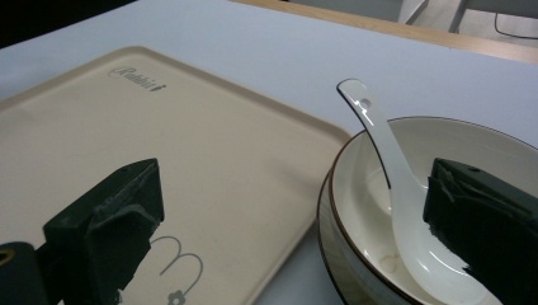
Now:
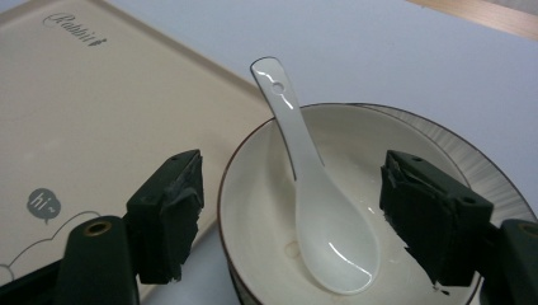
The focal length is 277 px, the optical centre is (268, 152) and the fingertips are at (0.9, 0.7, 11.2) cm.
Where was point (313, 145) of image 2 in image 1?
[403, 154]
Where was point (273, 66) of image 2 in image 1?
[357, 86]
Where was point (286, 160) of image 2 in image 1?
[370, 173]
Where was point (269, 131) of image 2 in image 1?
[359, 144]
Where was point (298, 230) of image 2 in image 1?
[397, 241]
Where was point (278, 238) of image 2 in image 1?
[370, 253]
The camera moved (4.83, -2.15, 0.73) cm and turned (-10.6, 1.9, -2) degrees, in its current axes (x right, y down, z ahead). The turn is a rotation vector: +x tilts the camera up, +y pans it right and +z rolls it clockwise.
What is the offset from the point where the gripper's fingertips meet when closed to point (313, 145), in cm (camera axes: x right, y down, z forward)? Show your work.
Match in image 1: (403, 154)
Lens distortion: small
Corrected for the turn = (403, 154) rotated by (10.6, -1.9, 2) degrees = (394, 107)
Parallax in x = 394 - 313 = 81 px
Pixels from centre = 394 - 268 = 126 px
Depth = (focal length · move right - pixels from centre · move ahead) / parallax = (277 · 4.83 - 126 · 0.73) / 81 = (1337.91 - 91.98) / 81 = 1245.93 / 81 = 15.4 cm
Right of the camera = (x - centre x) · depth / focal length = (313 - 268) · 15.4 / 277 = 2.5 cm
Down from the camera = (y - centre y) · depth / focal length = (145 - 152) · 15.4 / 277 = -0.4 cm
Offset = (right, down, depth) - fingertips = (2.5, -0.4, 15.4) - (0.9, 0.7, 11.2) = (1.6, -1.1, 4.2) cm
Between the fingers? no
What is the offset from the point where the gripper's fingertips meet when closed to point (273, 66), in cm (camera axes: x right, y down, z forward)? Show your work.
Match in image 1: (357, 86)
Lens distortion: small
Corrected for the turn = (357, 86) rotated by (10.6, -1.9, 2) degrees = (355, 33)
Parallax in x = 355 - 273 = 82 px
Pixels from centre = 355 - 268 = 87 px
Depth = (focal length · move right - pixels from centre · move ahead) / parallax = (277 · 4.83 - 87 · 0.73) / 82 = (1337.91 - 63.51) / 82 = 1274.4 / 82 = 15.5 cm
Right of the camera = (x - centre x) · depth / focal length = (273 - 268) · 15.5 / 277 = 0.3 cm
Down from the camera = (y - centre y) · depth / focal length = (66 - 152) · 15.5 / 277 = -4.8 cm
Offset = (right, down, depth) - fingertips = (0.3, -4.8, 15.5) - (0.9, 0.7, 11.2) = (-0.6, -5.5, 4.3) cm
Between the fingers? no
